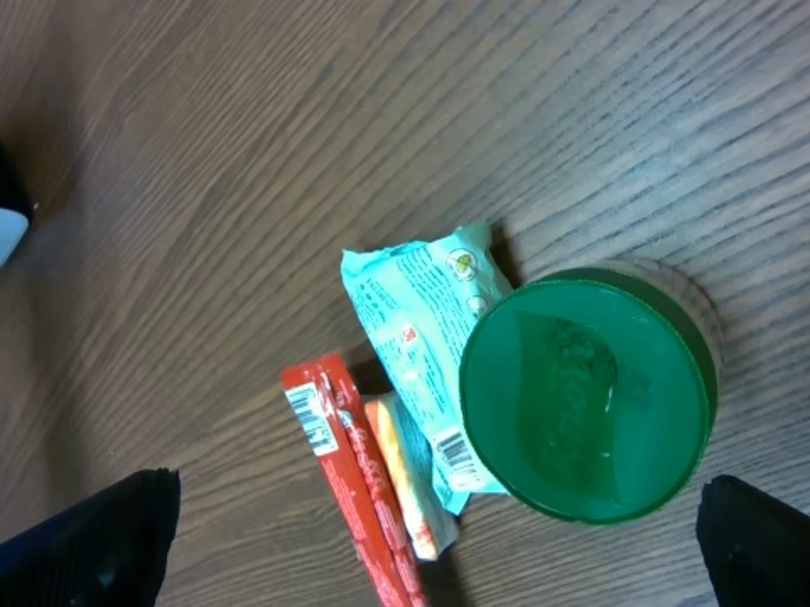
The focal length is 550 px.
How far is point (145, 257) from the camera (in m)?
0.36
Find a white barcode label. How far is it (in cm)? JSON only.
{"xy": [304, 398], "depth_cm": 24.8}
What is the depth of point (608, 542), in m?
0.23
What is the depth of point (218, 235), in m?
0.32
